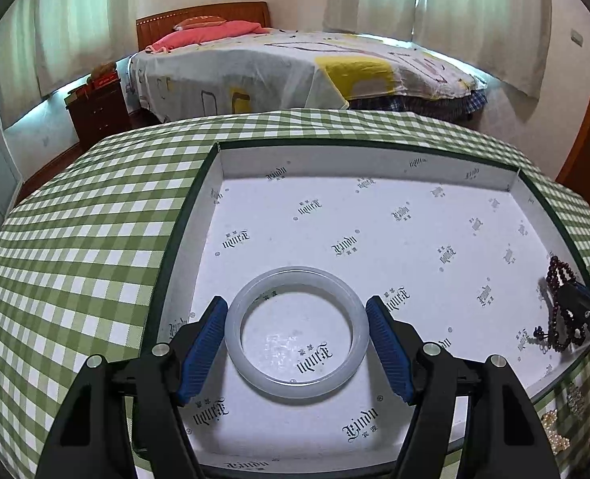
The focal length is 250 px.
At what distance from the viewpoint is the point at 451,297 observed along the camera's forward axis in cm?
13.2

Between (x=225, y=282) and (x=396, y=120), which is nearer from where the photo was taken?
(x=225, y=282)

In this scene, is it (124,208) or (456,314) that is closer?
(456,314)

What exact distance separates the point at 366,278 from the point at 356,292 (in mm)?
13

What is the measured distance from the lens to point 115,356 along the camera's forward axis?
0.104 meters

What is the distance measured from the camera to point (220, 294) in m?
0.135

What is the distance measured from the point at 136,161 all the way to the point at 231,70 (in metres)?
0.379

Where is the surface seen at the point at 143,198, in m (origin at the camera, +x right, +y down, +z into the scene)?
(-0.138, -0.037, 0.193)

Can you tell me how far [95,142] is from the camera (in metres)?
1.293

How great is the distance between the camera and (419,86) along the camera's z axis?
52.1cm

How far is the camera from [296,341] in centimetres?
11.8

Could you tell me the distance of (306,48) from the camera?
1.402ft

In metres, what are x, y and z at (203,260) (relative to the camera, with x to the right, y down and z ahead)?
(-0.058, 0.013, 0.149)

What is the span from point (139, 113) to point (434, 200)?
7.499 feet

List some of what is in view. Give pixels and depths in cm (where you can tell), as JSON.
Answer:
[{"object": "nightstand", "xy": [97, 108]}, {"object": "bed", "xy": [298, 72], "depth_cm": 34.7}, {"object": "pale jade bangle", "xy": [298, 274]}, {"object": "shallow box", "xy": [207, 204], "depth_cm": 16.7}]

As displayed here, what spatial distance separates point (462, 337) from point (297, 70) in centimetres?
42.5

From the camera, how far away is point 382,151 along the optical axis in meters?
0.191
